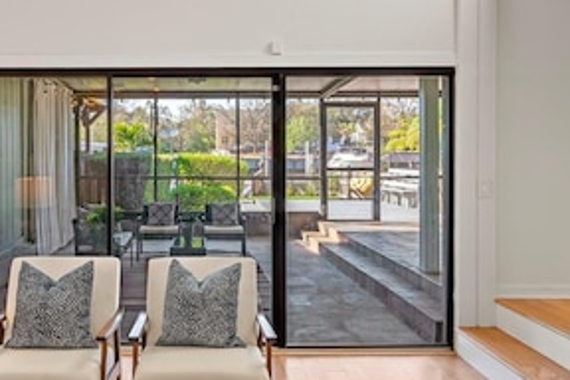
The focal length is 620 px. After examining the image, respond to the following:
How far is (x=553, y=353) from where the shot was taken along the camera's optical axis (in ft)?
14.1

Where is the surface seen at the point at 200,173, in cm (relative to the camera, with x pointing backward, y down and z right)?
(-477, -13, -67)

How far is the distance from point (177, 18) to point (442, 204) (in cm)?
251

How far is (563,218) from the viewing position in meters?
5.10

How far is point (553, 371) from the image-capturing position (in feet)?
13.4

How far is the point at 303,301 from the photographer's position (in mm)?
4990

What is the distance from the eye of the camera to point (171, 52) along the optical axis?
14.9 ft

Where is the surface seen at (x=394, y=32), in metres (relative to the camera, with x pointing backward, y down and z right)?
(-4.80, -1.20, 0.81)

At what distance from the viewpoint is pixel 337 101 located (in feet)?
16.0

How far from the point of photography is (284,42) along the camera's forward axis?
4.67 m

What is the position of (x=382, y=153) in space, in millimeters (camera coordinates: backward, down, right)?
(-5045, -298, 749)

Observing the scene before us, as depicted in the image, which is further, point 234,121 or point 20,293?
point 234,121

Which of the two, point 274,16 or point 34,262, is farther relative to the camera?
point 274,16

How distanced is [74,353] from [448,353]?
116 inches

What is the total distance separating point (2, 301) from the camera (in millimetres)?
4559

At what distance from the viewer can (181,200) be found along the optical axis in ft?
15.7

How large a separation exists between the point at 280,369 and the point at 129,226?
5.06 feet

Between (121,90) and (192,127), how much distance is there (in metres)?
0.63

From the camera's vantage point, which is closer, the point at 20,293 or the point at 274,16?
the point at 20,293

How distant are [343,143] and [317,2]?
1.10 m

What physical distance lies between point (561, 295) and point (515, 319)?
58 cm
